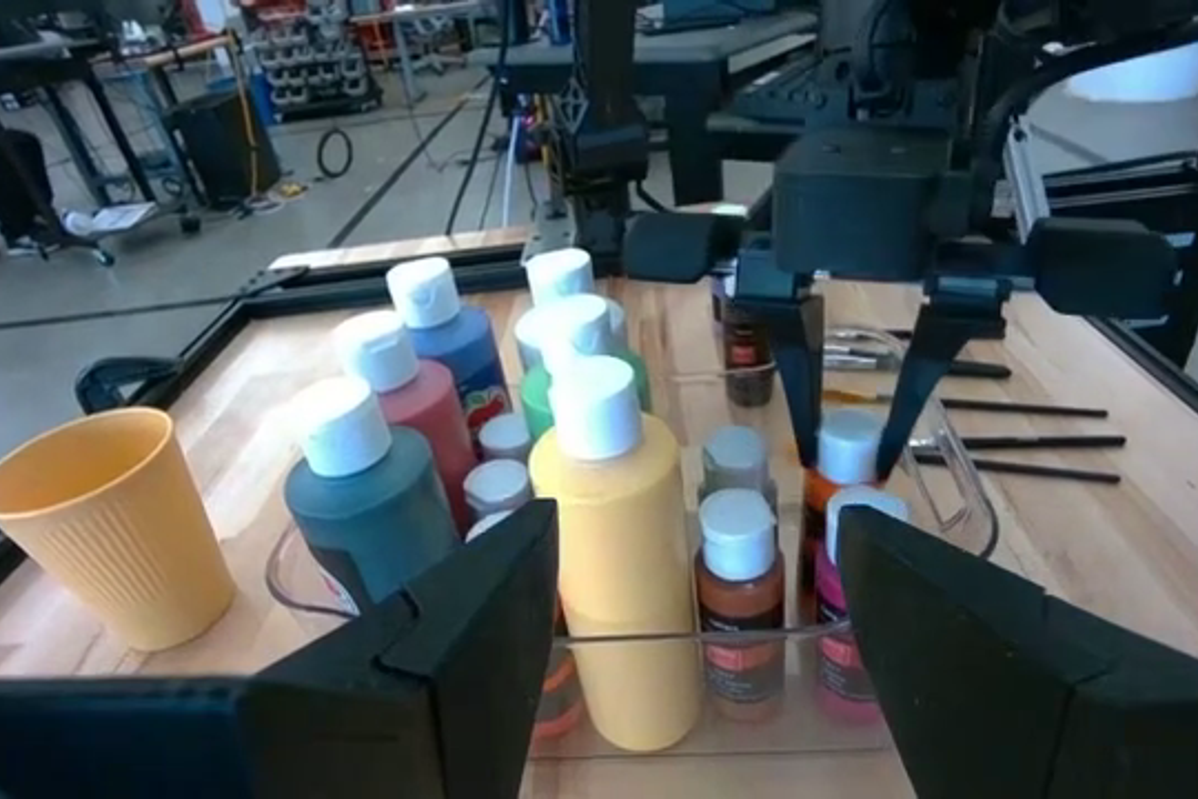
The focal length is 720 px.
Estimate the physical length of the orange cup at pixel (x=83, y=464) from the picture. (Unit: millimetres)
Approximately 118 millimetres.
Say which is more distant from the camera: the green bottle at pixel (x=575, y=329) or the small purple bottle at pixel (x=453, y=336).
The small purple bottle, it's more distant.
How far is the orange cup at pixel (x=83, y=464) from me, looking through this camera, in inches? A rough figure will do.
Close to 14 inches.
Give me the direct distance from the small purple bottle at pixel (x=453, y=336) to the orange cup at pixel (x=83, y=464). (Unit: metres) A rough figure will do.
Just about 0.21 metres.
